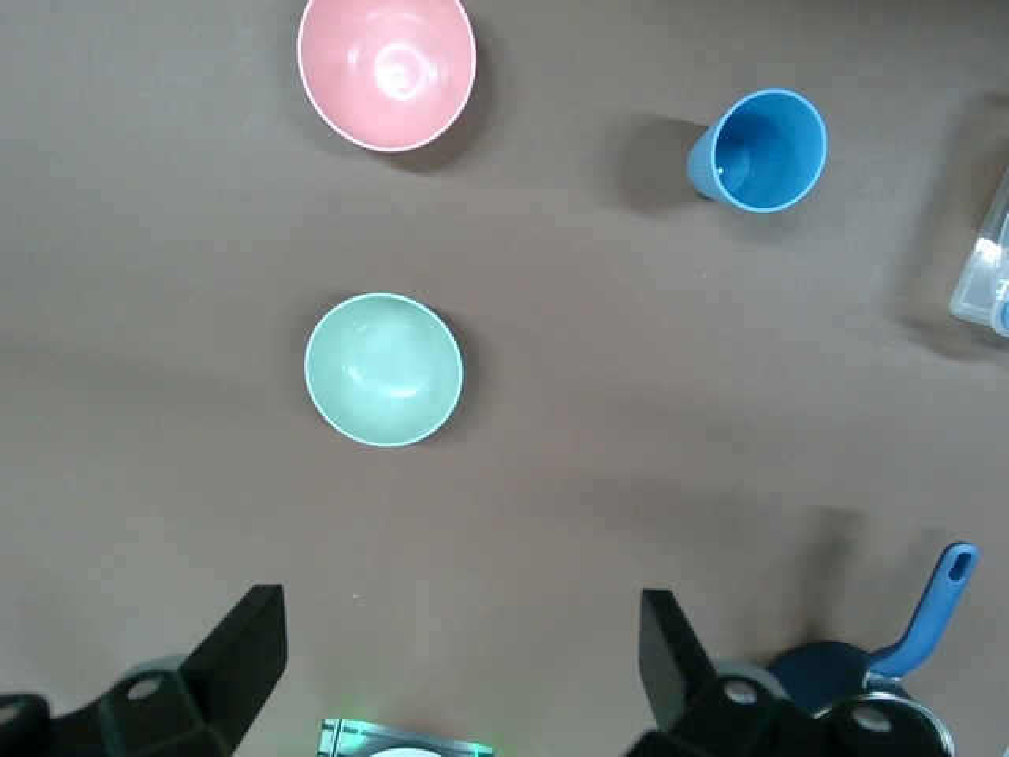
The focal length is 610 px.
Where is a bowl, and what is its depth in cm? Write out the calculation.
Pixel: (387, 67)
Edges: (301, 75), (473, 75)
Size in the image = 473 − 301 = 172 px
Physical size ≈ 13.4 cm
Distance from the camera = focal length × physical size ÷ size in the image = 610 × 13.4 ÷ 172 = 47.5 cm
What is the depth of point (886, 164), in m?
0.537
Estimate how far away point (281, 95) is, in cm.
51.6
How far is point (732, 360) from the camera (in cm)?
58.1
